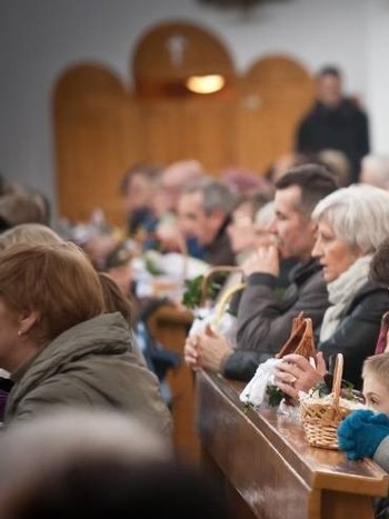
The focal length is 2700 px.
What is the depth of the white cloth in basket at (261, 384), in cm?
822.0
